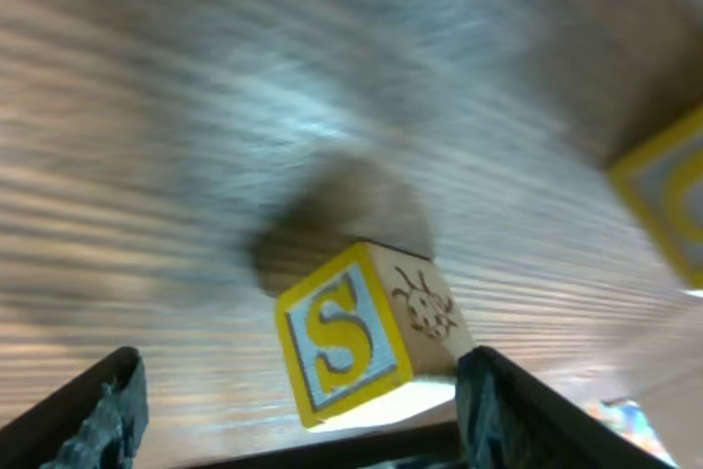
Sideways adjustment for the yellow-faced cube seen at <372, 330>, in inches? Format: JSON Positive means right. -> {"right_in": 0.5}
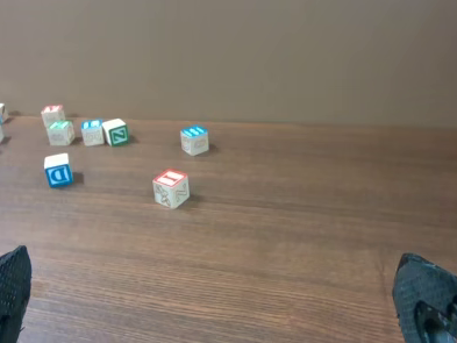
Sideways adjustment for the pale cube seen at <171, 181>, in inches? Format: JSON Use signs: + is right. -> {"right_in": -1.9}
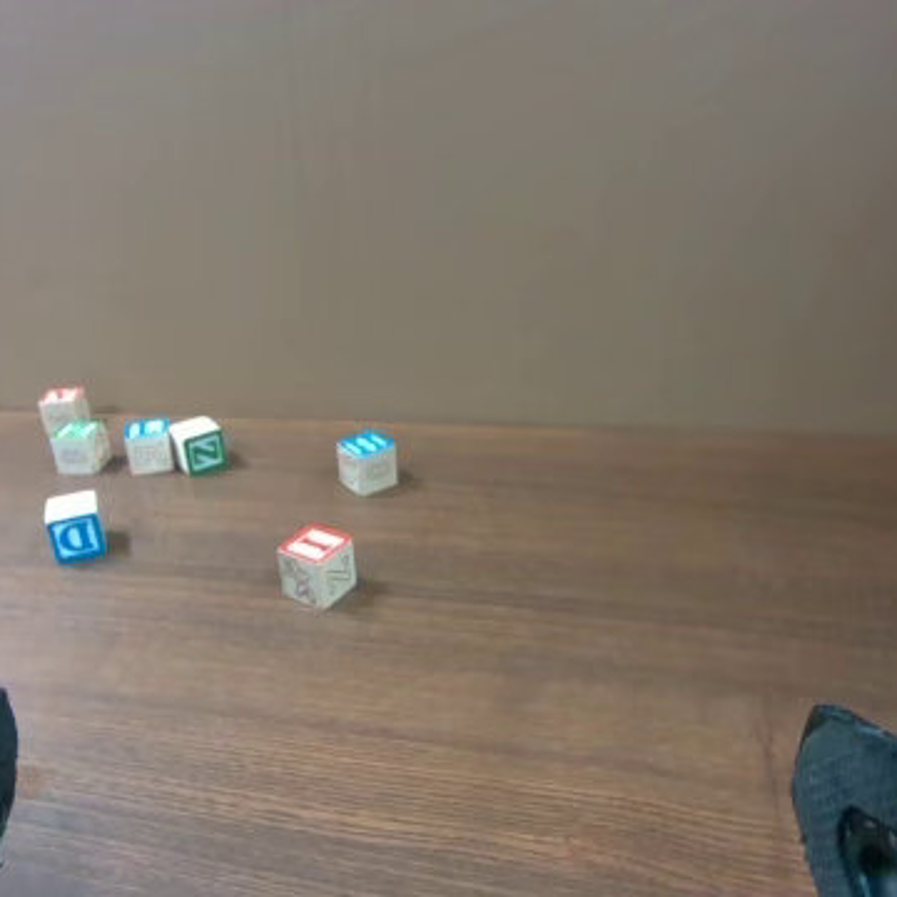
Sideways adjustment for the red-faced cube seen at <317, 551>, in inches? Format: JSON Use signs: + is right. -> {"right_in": -1.9}
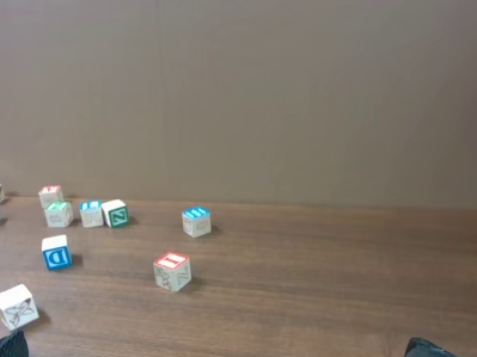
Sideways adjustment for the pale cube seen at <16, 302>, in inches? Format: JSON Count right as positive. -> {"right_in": -7.7}
